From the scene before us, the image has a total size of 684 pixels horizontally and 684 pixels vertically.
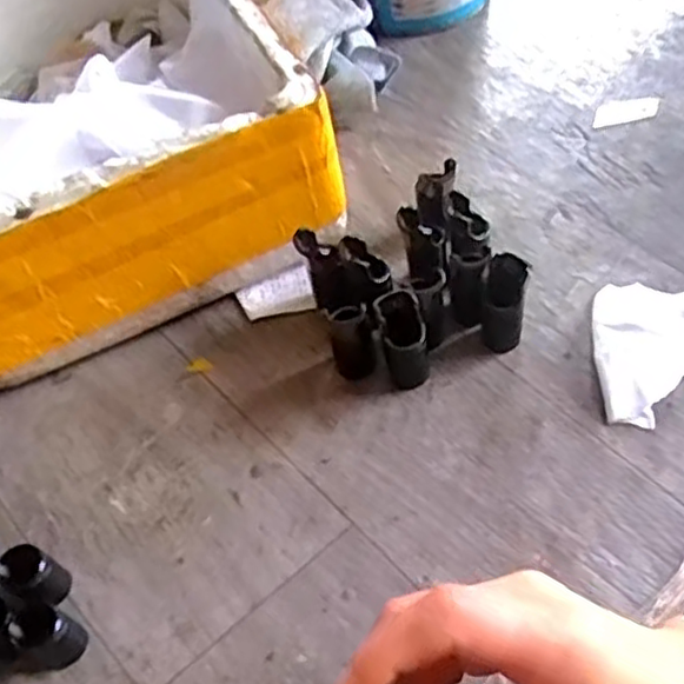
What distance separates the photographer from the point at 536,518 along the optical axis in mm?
363

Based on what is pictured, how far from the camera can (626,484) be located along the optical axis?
0.365 metres

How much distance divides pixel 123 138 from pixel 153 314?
0.096m

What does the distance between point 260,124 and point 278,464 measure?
16.8cm

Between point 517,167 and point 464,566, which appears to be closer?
point 464,566

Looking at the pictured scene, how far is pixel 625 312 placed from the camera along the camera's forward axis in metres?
0.420

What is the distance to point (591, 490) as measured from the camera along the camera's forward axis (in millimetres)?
367

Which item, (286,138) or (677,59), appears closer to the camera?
(286,138)

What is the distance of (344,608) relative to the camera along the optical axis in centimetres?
35.0

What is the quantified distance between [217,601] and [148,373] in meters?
0.147

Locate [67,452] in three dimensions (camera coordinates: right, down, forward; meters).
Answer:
(-0.145, 0.061, 0.429)

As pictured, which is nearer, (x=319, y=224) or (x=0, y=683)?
(x=0, y=683)

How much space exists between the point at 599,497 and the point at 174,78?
35.3 centimetres

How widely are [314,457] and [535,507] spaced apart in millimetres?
116

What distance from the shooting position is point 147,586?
0.371 metres

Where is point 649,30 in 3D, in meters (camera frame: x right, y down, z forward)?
(0.225, -0.224, 0.580)

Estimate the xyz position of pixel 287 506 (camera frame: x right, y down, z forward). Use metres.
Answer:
(-0.027, 0.083, 0.386)

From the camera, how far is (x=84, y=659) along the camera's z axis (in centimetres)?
35.4

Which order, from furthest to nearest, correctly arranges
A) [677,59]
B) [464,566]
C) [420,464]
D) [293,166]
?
1. [677,59]
2. [293,166]
3. [420,464]
4. [464,566]

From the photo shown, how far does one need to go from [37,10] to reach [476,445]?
436mm

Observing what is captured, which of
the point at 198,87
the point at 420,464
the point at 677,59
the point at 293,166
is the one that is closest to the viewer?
the point at 420,464

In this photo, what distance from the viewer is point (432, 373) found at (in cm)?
42.5

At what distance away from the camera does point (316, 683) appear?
12.97 inches
